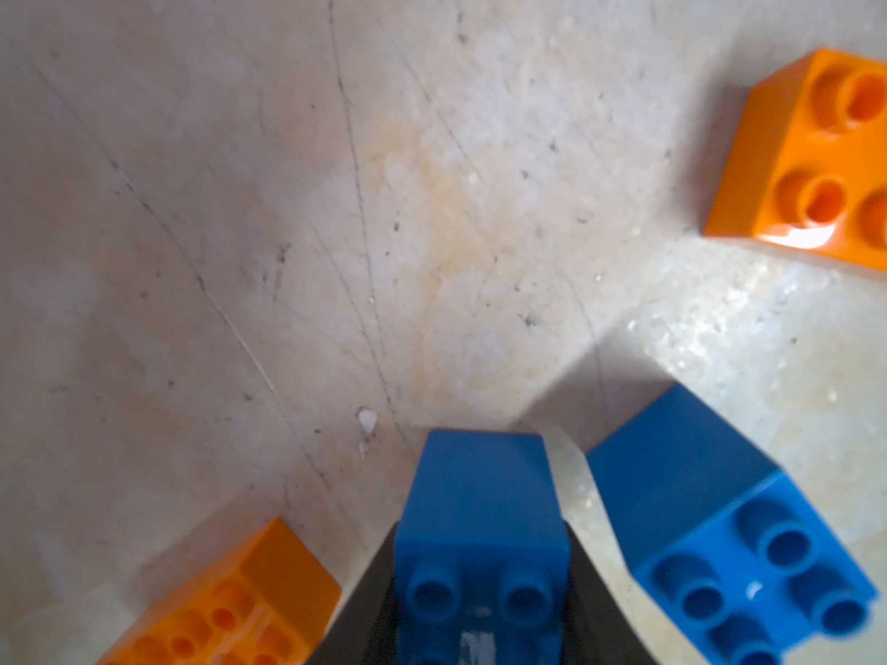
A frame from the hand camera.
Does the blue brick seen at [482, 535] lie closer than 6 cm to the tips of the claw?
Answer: Yes
